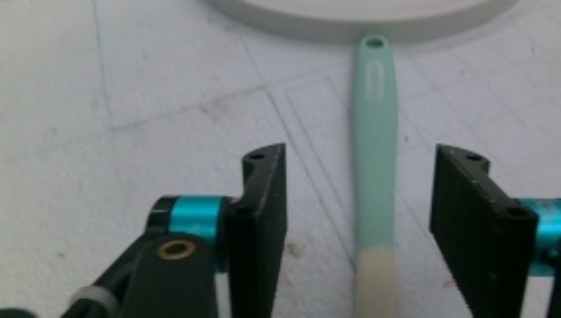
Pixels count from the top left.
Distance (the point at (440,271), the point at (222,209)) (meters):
0.08
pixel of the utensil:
(373,150)
